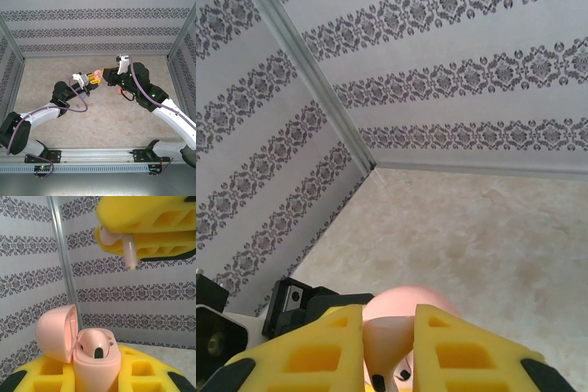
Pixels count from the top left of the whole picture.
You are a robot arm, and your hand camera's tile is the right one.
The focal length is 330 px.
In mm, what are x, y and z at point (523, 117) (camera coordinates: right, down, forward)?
(241, -143, 602)

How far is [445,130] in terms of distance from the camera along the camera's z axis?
0.730 m

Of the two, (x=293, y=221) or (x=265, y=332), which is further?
(x=293, y=221)

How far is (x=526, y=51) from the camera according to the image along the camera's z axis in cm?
51.3

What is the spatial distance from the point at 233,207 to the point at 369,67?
0.423 meters

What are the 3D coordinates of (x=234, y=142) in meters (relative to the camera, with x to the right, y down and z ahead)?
(-0.335, -0.113, 0.690)

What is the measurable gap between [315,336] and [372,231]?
662 millimetres

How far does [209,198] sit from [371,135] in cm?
42.5

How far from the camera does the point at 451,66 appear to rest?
1.977 ft

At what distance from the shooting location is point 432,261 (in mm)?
601

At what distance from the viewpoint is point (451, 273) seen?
1.856ft

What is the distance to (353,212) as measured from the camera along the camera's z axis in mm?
817

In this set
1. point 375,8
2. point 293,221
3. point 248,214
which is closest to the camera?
point 375,8

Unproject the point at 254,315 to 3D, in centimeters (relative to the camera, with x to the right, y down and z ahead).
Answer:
(-32.6, 28.3, 76.1)

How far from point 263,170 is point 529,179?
0.572 m

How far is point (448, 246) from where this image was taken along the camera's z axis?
61.0 centimetres

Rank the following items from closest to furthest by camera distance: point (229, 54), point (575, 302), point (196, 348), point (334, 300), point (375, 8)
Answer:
point (196, 348)
point (334, 300)
point (575, 302)
point (375, 8)
point (229, 54)

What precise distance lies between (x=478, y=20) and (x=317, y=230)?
2.020ft

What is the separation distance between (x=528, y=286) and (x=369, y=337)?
18.23 inches

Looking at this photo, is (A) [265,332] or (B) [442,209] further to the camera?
(B) [442,209]

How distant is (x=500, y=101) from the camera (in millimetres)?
604

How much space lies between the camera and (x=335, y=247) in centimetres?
75.0

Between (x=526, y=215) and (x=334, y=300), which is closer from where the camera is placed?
(x=334, y=300)
